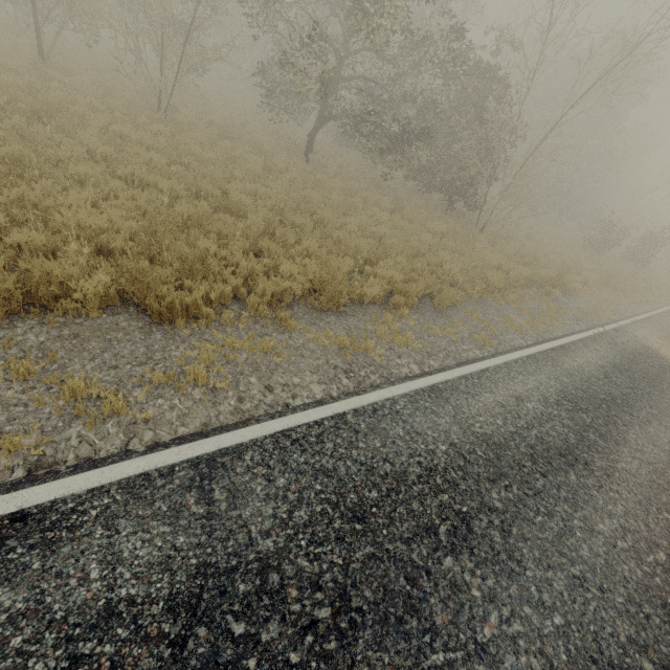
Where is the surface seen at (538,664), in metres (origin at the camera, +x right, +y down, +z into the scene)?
(1.60, 2.58, 2.63)

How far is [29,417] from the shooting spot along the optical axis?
3078 mm

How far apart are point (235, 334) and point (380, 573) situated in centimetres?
327

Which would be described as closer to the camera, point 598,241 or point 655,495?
point 655,495

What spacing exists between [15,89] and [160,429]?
11036 millimetres

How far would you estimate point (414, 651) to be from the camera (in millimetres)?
2434

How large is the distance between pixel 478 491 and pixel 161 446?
134 inches

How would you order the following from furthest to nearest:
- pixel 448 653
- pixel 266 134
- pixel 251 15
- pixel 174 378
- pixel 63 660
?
pixel 266 134, pixel 251 15, pixel 174 378, pixel 448 653, pixel 63 660

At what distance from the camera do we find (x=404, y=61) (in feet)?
44.8

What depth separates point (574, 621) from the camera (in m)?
2.98

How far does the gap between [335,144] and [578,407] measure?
2269 centimetres

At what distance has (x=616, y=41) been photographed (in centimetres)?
2552

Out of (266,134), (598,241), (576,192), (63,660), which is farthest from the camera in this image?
(576,192)

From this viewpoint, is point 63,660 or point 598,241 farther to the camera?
point 598,241

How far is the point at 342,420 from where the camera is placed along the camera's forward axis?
407 cm

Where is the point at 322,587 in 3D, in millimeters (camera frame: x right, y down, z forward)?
(-93, 1947, 2580)

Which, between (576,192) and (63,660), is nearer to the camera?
(63,660)

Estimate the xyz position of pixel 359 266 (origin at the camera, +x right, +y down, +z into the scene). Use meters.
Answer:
(0.64, -1.78, 8.67)

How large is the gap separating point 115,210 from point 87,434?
5.06 meters

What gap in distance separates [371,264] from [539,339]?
4.73 m

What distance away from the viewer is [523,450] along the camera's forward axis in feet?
15.2

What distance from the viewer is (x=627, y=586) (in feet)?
11.3

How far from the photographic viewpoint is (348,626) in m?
2.43
